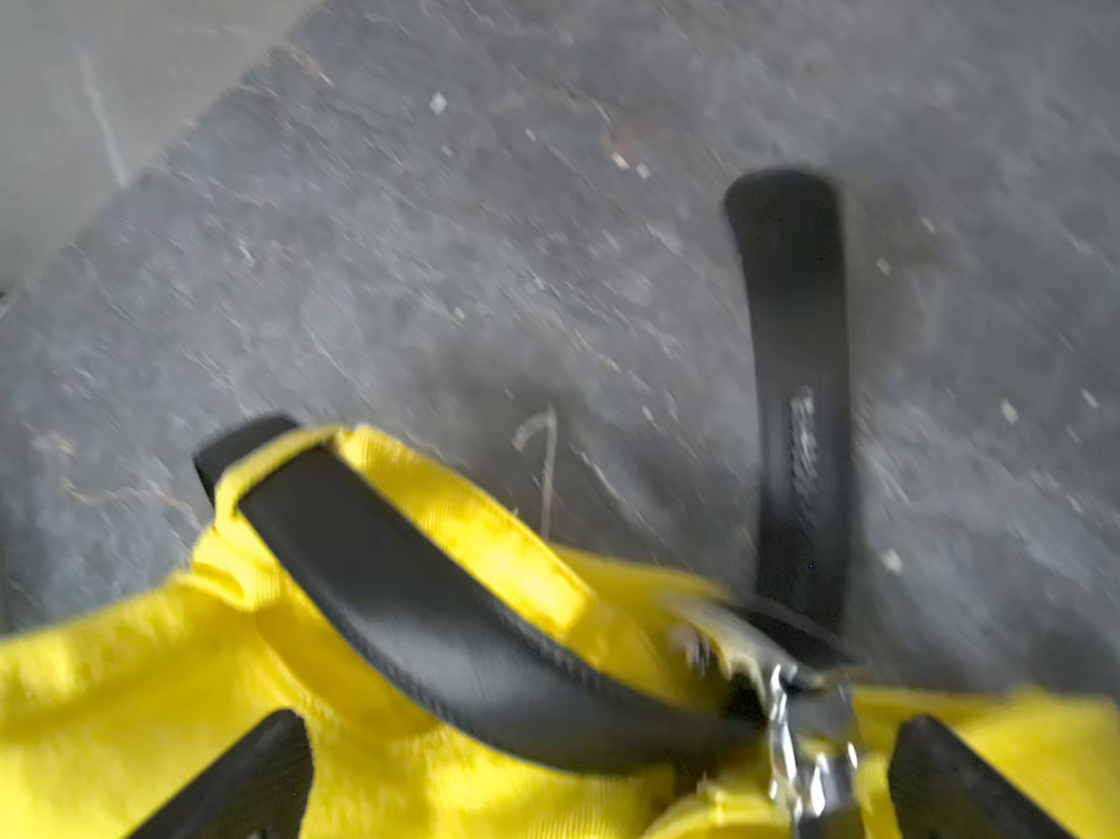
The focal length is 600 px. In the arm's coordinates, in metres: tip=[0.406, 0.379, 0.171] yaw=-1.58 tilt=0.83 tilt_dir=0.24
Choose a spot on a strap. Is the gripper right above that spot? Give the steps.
Strap: at (800, 543)
Going straight down, the gripper lands at: (717, 669)
Gap right in the picture ≈ 0.034 m
Gap up in the picture ≈ 0.043 m
Picture right, in the arm's axes = (cos(yaw), sin(yaw)) = (cos(-1.58), sin(-1.58)) = (-0.009, -1.000)
Picture up, in the arm's axes = (-sin(yaw), cos(yaw)) = (1.000, -0.009)
Move = gap right × picture right + gap up × picture up = 0.034 × (-0.009, -1.000) + 0.043 × (1.000, -0.009) = (0.043, -0.034) m
New position = tip + move = (0.406, 0.379) + (0.043, -0.034) = (0.449, 0.345) m
Length of the move = √(0.043² + (-0.034)²) = 0.055 m
Lined up (within 0.02 m)? 0.055 ≥ 0.02, so no
